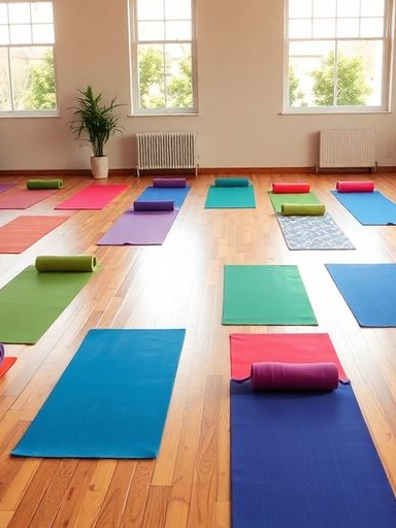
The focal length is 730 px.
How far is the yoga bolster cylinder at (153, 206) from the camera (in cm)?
721.1
